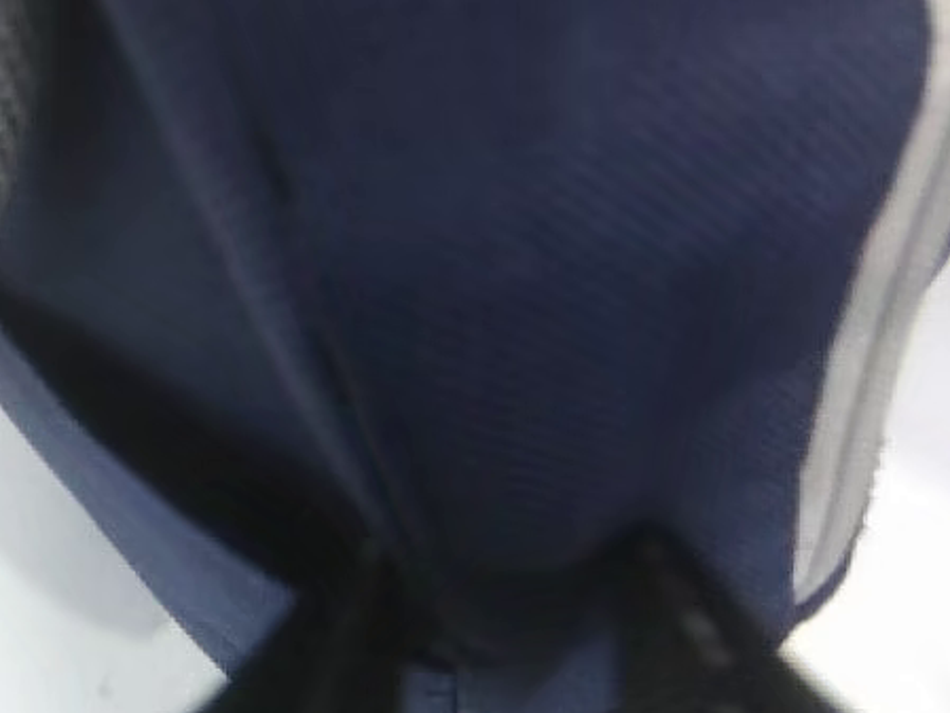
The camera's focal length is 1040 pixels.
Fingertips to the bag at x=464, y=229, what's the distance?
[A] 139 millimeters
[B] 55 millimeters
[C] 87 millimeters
[B]
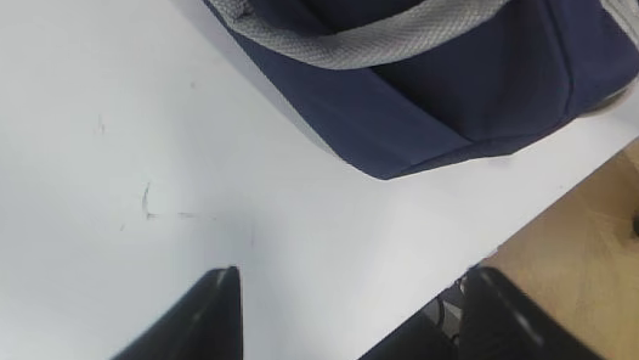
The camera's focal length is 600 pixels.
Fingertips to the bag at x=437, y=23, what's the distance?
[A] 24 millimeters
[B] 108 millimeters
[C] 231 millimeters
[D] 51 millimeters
[B]
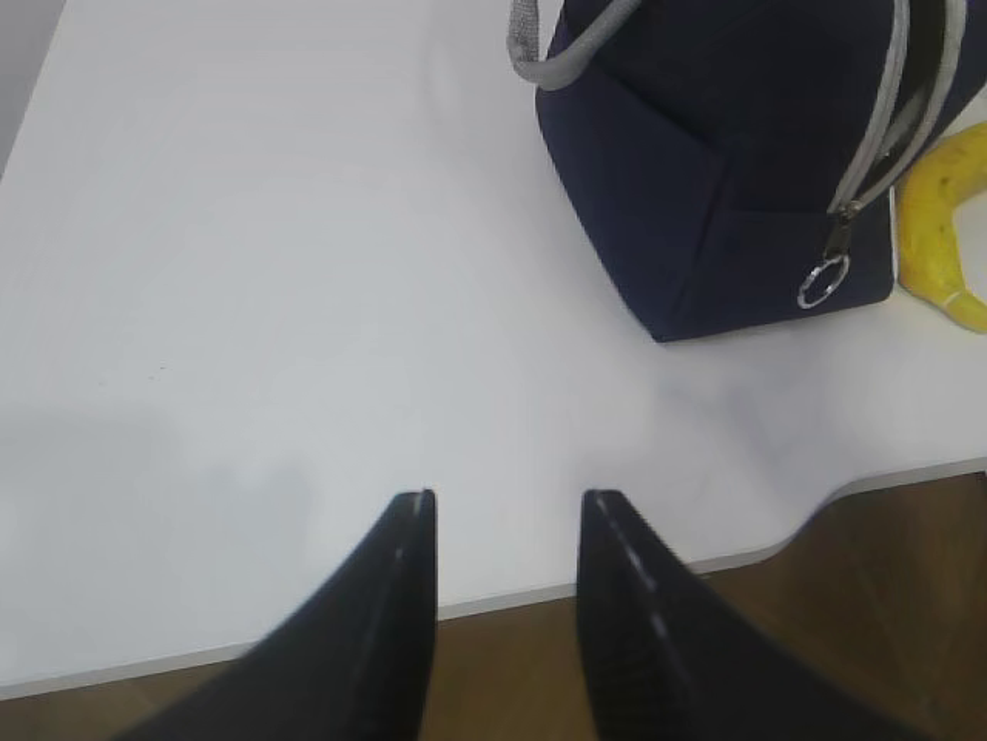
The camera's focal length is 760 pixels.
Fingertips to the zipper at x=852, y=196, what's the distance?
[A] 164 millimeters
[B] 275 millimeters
[B]
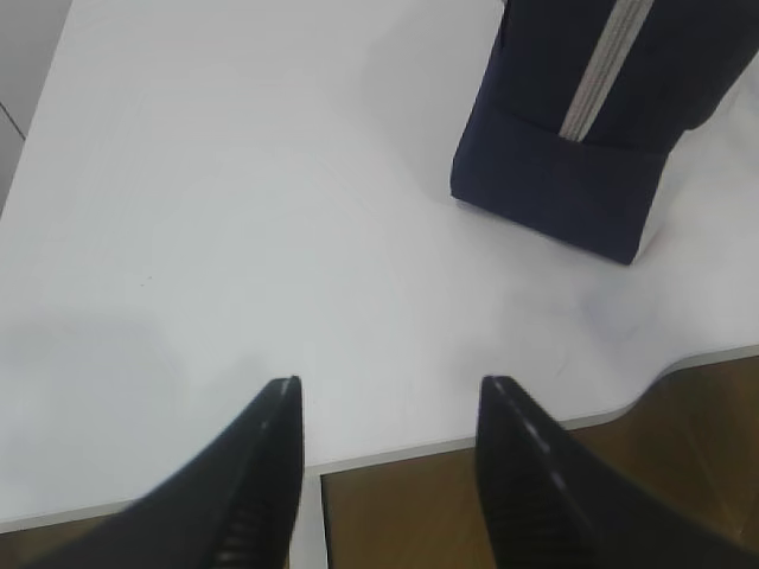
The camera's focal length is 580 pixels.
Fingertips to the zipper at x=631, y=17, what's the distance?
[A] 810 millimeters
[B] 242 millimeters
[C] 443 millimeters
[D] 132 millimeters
[B]
